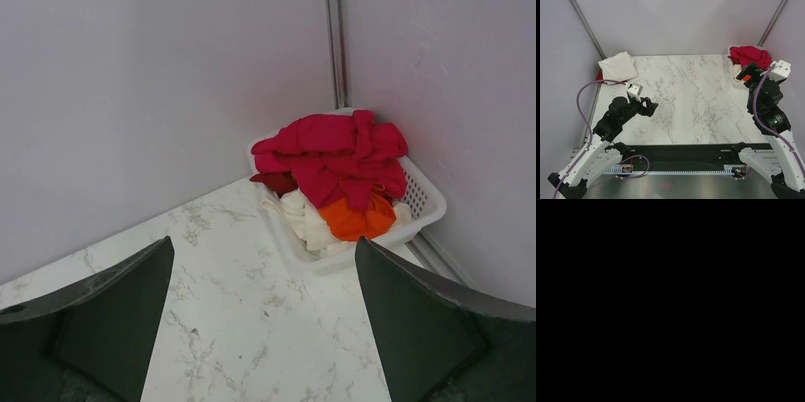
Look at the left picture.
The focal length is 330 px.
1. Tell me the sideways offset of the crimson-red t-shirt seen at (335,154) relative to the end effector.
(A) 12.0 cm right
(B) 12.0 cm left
A
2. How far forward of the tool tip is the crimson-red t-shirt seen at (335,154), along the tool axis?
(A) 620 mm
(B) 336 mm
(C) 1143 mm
B
